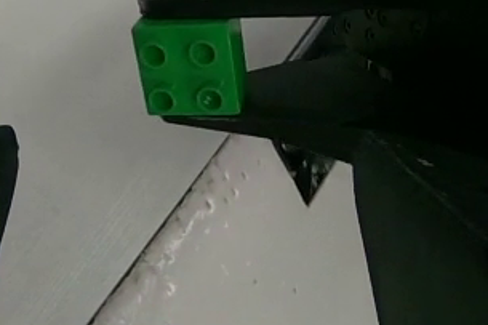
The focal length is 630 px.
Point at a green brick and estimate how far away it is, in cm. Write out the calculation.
Position in the image: (189, 60)
Edge pixels: (189, 21), (189, 114)
Apparent size = 114 - 21 = 93 px
True size: about 3.1 cm
Distance from the camera = focal length * true size / apparent size = 630 * 3.1 / 93 = 21.0 cm
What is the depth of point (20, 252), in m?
0.385
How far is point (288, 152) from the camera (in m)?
0.579
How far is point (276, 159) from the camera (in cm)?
56.7
